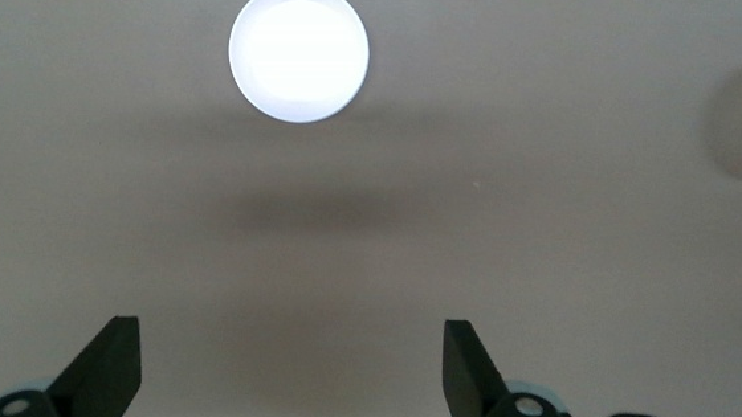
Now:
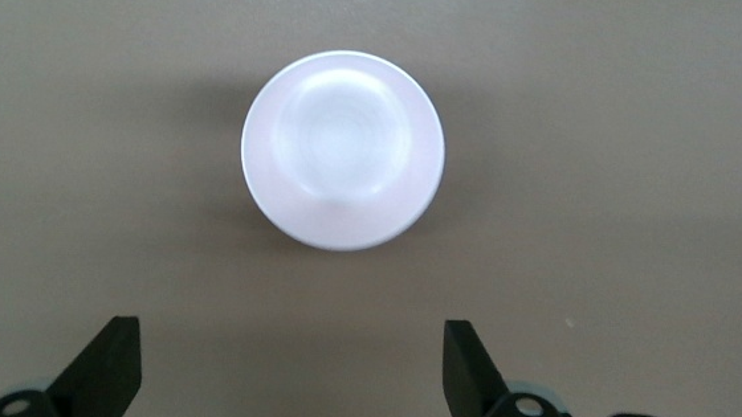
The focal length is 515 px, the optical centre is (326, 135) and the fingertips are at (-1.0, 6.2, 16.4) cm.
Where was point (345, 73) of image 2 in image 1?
[299, 0]
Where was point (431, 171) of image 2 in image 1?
[361, 70]
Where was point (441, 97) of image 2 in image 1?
[370, 18]
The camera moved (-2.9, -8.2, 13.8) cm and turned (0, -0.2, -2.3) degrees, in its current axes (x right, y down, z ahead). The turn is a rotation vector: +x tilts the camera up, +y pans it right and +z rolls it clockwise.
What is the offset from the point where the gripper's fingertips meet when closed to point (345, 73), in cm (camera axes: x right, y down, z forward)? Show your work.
Match in image 1: (299, 0)
Lens distortion: small
With the camera's turn undone = (299, 0) rotated by (0, 0.2, 2.3) degrees = (306, -1)
Disparity in y = -1 − 73 = -74 px
Pixels from centre = -1 − 135 = -136 px
Depth = (focal length × move down − pixels from centre × move ahead) ÷ disparity = (515 × (-8.2) − (-136) × 13.8) ÷ (-74) = (-4223 − (-1876.8)) ÷ (-74) = -2346.2 ÷ (-74) = 31.7 cm
Right of the camera = (x − centre x) × depth ÷ focal length = (345 − 326) × 31.7 ÷ 515 = 1.2 cm
Down from the camera = (y − centre y) × depth ÷ focal length = (73 − 135) × 31.7 ÷ 515 = -3.8 cm
From the fingertips = (right, down, depth) − fingertips = (1.2, -3.8, 31.7) − (-1.0, 6.2, 16.4) = (2.2, -10.0, 15.3) cm
Between the fingers? no
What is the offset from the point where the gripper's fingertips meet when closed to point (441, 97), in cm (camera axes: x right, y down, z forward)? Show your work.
Match in image 1: (370, 18)
Lens distortion: small
With the camera's turn undone = (370, 18) rotated by (0, 0.2, 2.3) degrees = (376, 20)
Disparity in y = 20 − 97 = -77 px
Pixels from centre = 20 − 135 = -115 px
Depth = (focal length × move down − pixels from centre × move ahead) ÷ disparity = (515 × (-8.2) − (-115) × 13.8) ÷ (-77) = (-4223 − (-1587)) ÷ (-77) = -2636 ÷ (-77) = 34.2 cm
Right of the camera = (x − centre x) × depth ÷ focal length = (441 − 326) × 34.2 ÷ 515 = 7.6 cm
Down from the camera = (y − centre y) × depth ÷ focal length = (97 − 135) × 34.2 ÷ 515 = -2.5 cm
From the fingertips = (right, down, depth) − fingertips = (7.6, -2.5, 34.2) − (-1.0, 6.2, 16.4) = (8.6, -8.7, 17.8) cm
Between the fingers? no
